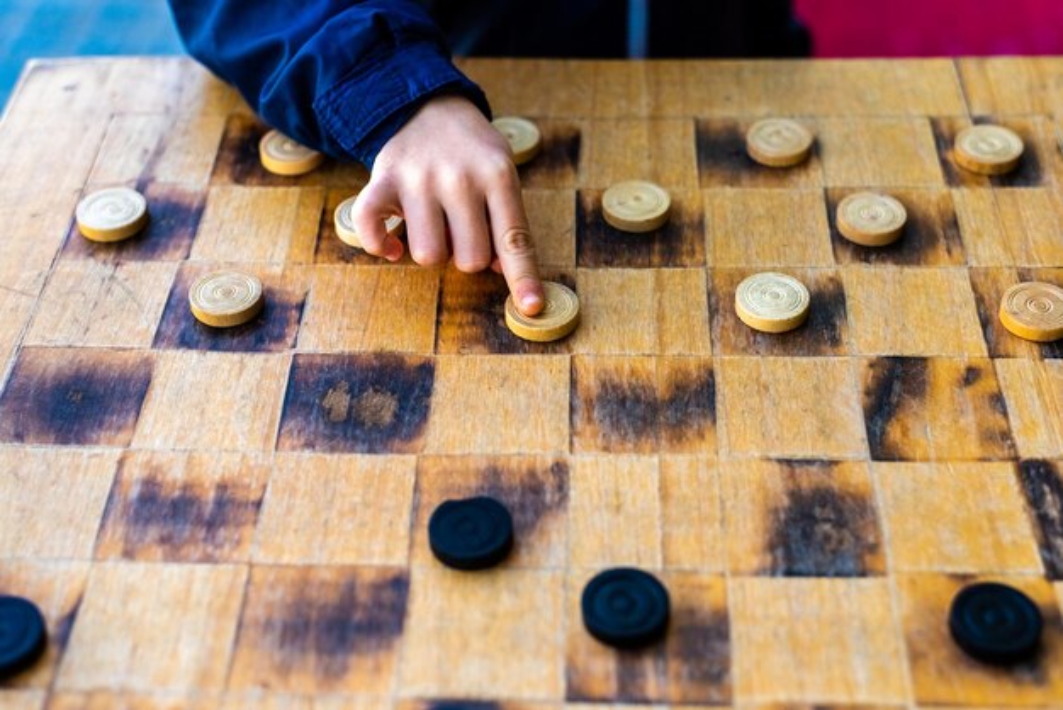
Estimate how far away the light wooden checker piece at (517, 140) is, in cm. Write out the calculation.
Edges: (499, 117), (525, 163)
True size ≈ 2.3 cm
Apparent size = sqrt((525 - 499)^2 + (163 - 117)^2) = 53 px
Focal length ≈ 1820 px
Depth = focal length * true size / apparent size = 1820 * 2.3 / 53 = 79.0 cm
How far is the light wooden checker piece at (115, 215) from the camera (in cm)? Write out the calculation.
Edges: (74, 215), (148, 215)
True size ≈ 3.1 cm
Apparent size = 148 - 74 = 74 px
Depth = focal length * true size / apparent size = 1820 * 3.1 / 74 = 76.2 cm
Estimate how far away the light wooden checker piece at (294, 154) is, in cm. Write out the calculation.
Edges: (260, 139), (318, 167)
True size ≈ 2.8 cm
Apparent size = sqrt((318 - 260)^2 + (167 - 139)^2) = 64 px
Depth = focal length * true size / apparent size = 1820 * 2.8 / 64 = 79.6 cm
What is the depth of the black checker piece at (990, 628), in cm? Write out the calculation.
Edges: (948, 623), (1043, 623)
True size ≈ 3.1 cm
Apparent size = 1043 - 948 = 95 px
Depth = focal length * true size / apparent size = 1820 * 3.1 / 95 = 59.4 cm
